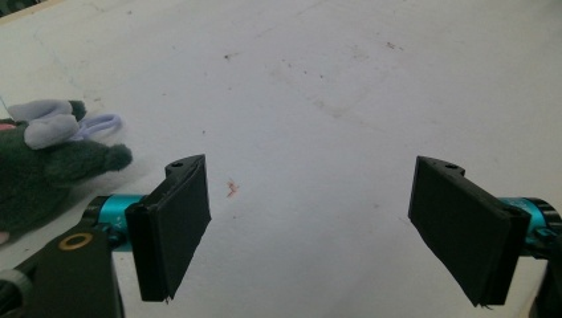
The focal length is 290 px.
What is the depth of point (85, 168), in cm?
15.5
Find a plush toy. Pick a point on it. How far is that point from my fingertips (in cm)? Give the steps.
Where the fingertips would meet: pixel (305, 178), depth ≈ 11.4 cm
Plush toy: pixel (52, 158), depth ≈ 15.1 cm
Forward = object depth - fingertip depth = 15.1 - 11.4 = 3.7 cm
Right of the fingertips ≈ -13.1 cm
Down from the fingertips ≈ -0.8 cm
Distance = √(forward² + right² + down²) = √(3.7² + (-13.1)² + (-0.8)²) = 13.6 cm
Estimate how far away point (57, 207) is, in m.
0.179
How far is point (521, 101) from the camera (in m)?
0.205
